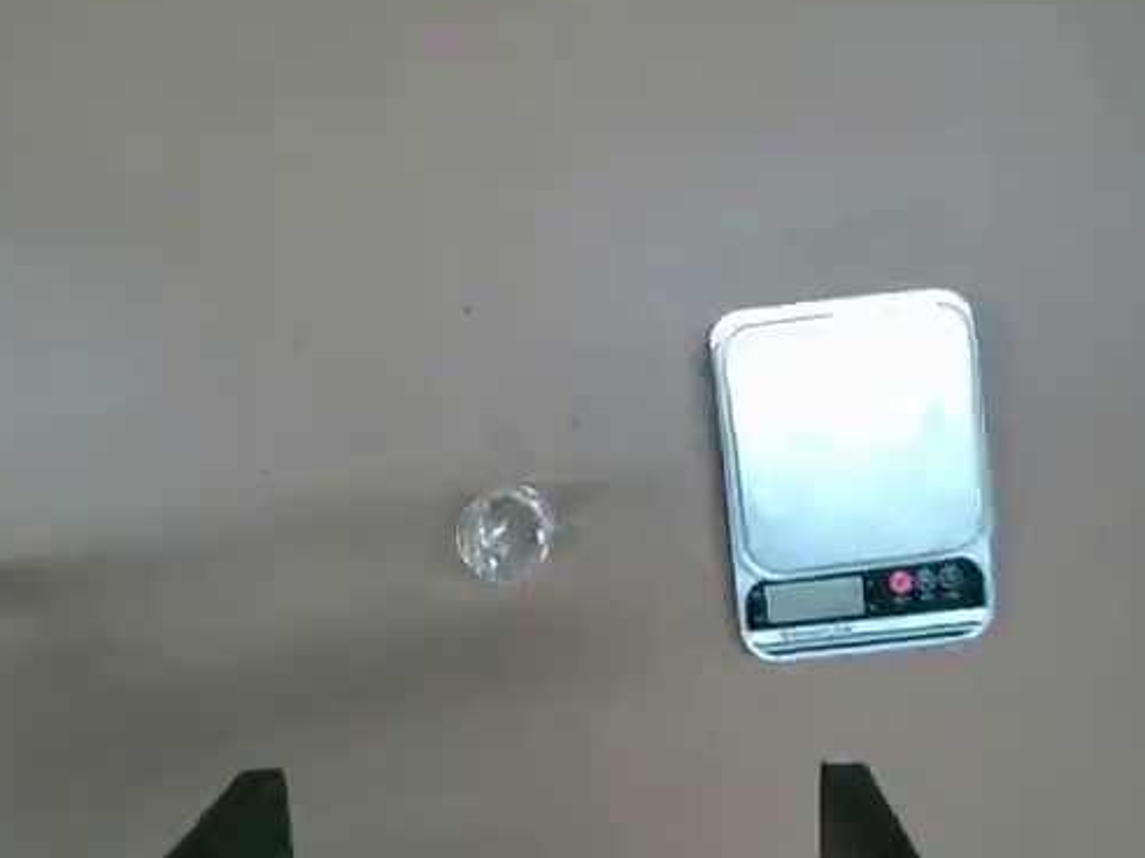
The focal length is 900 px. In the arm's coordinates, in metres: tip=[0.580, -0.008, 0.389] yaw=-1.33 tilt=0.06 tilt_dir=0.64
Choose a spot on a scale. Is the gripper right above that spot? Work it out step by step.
Scale: at (850, 398)
Spot straight below the gripper: (614, 506)
Gap right in the picture ≈ 0.130 m
Gap up in the picture ≈ 0.063 m
Picture right, in the arm's axes = (cos(yaw), sin(yaw)) = (cos(-1.33), sin(-1.33)) = (0.238, -0.971)
Picture up, in the arm's axes = (-sin(yaw), cos(yaw)) = (0.971, 0.238)
Move = gap right × picture right + gap up × picture up = 0.130 × (0.238, -0.971) + 0.063 × (0.971, 0.238) = (0.092, -0.111) m
Target = tip + move = (0.580, -0.008) + (0.092, -0.111) = (0.672, -0.119) m
Length of the move = √(0.092² + (-0.111)²) = 0.144 m
Lined up (within 0.02 m)? 0.144 ≥ 0.02, so no
